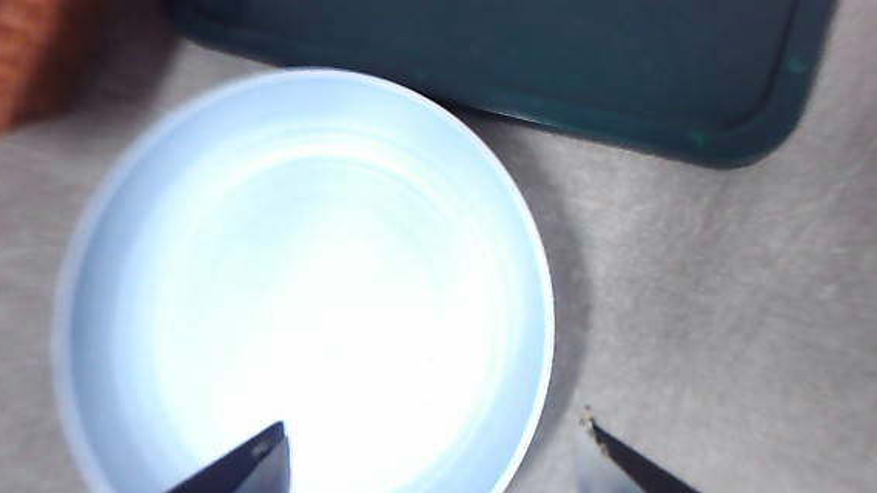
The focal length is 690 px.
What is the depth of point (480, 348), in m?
0.265
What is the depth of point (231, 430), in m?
0.285
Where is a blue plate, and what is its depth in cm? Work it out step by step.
Location: (305, 325)
Edge pixels: (89, 209), (526, 450)
Size in pixels = sqrt((526 - 89)^2 + (450 - 209)^2) = 499 px
Physical size: about 19.7 cm
Distance from the camera = focal length * physical size / size in pixels = 690 * 19.7 / 499 = 27.2 cm
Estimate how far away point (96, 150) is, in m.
0.310
